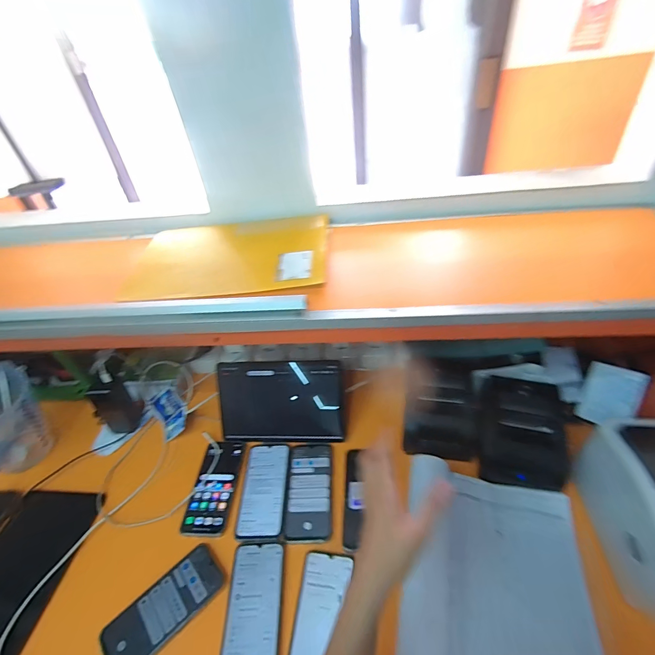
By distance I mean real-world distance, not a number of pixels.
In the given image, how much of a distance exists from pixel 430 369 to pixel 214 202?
0.558m

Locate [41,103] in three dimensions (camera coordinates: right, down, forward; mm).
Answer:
(-848, -662, 1053)

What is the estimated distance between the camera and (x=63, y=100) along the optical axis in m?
1.100

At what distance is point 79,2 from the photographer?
41.74 inches

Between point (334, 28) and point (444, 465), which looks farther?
point (334, 28)

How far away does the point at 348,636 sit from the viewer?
0.317 metres

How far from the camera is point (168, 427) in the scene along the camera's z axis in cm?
75.1

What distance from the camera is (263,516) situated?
0.601m

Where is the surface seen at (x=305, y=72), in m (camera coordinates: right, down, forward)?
(-0.117, -1.360, 1.898)

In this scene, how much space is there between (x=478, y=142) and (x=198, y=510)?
2258mm

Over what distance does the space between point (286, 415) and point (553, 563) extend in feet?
1.546

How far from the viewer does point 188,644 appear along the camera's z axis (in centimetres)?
48.7

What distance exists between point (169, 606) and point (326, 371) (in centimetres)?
42.5

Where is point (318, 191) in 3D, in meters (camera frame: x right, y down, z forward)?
(-0.052, -0.821, 2.144)

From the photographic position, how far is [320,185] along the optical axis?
7.033 feet

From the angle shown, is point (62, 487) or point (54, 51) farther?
point (54, 51)

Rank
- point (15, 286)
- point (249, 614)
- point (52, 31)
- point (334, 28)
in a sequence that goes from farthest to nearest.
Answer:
point (334, 28), point (52, 31), point (15, 286), point (249, 614)

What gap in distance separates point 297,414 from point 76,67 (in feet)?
4.456

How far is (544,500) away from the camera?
0.554 meters

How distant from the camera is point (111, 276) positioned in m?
1.050

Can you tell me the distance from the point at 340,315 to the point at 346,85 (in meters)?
1.962

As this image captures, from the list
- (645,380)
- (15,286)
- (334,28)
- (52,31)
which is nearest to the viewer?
(645,380)

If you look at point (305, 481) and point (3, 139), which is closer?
point (305, 481)
